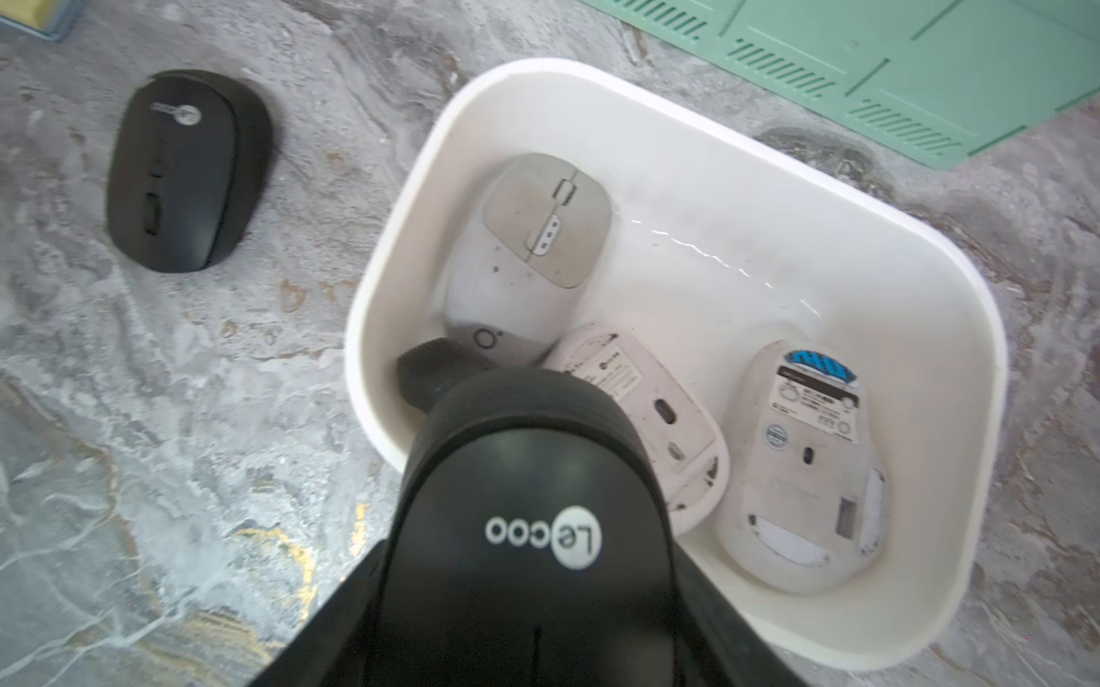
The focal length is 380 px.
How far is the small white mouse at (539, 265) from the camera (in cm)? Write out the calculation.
True size ~ 6.0 cm
Opposite edges: (463, 233), (584, 285)
Size in the image = sqrt((584 - 463)**2 + (285 - 233)**2) = 132 px
Distance = focal length * true size / size in the image = 380 * 6.0 / 132 = 17.3 cm
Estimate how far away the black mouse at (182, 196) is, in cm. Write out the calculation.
True size ~ 9.5 cm
Opposite edges: (166, 272), (210, 73)
Size in the image = sqrt((210 - 166)**2 + (272 - 73)**2) = 204 px
Distance = focal length * true size / size in the image = 380 * 9.5 / 204 = 17.7 cm
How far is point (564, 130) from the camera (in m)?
0.188
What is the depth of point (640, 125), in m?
0.179
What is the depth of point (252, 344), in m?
0.200
